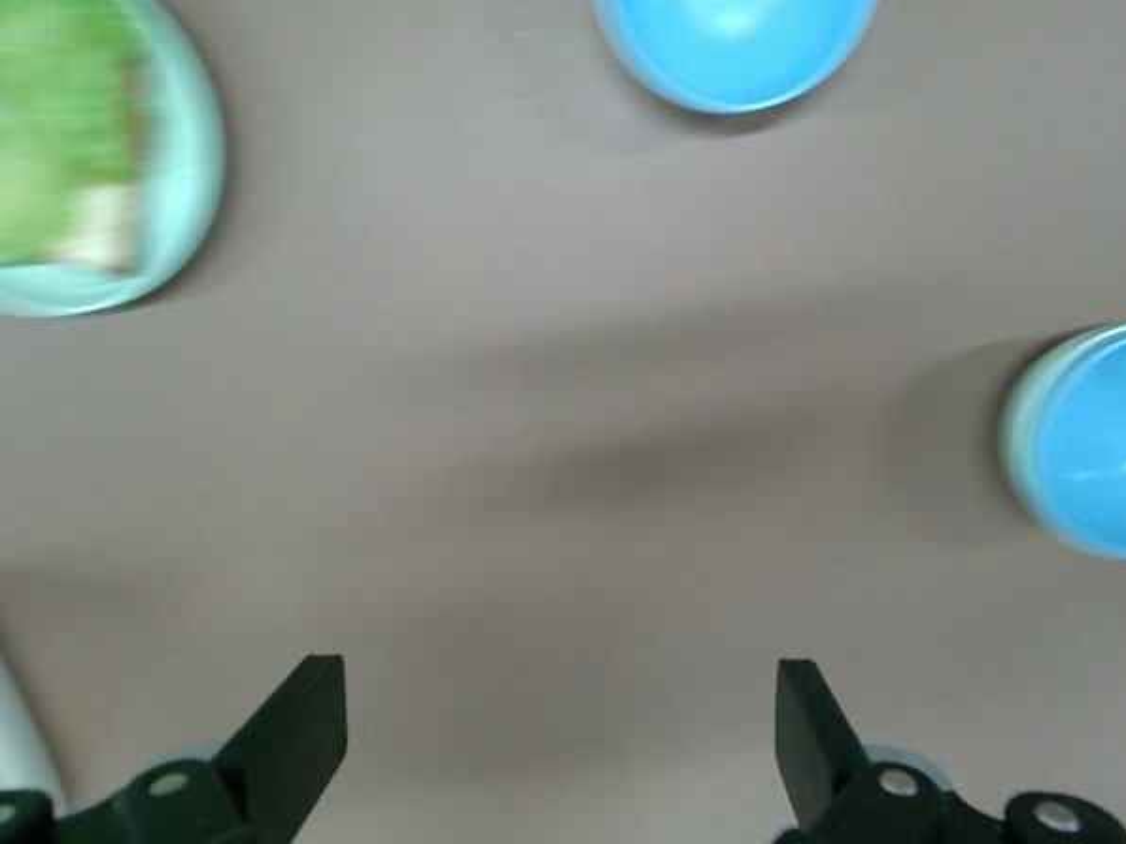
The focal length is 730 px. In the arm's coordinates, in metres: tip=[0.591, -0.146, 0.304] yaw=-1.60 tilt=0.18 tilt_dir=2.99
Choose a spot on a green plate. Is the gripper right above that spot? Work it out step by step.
Green plate: at (186, 153)
Where the gripper would land: (604, 370)
Offset right in the picture ≈ -0.238 m
Offset up in the picture ≈ 0.132 m
Picture right, in the arm's axes = (cos(yaw), sin(yaw)) = (cos(-1.60), sin(-1.60)) = (-0.029, -1.000)
Picture up, in the arm's axes = (-sin(yaw), cos(yaw)) = (1.000, -0.029)
Move = offset right × picture right + offset up × picture up = -0.238 × (-0.029, -1.000) + 0.132 × (1.000, -0.029) = (0.139, 0.234) m
New position = tip + move = (0.591, -0.146) + (0.139, 0.234) = (0.730, 0.088) m
Distance to move = √(0.139² + 0.234²) = 0.272 m
Lined up (within 0.02 m)? 0.272 ≥ 0.02, so no
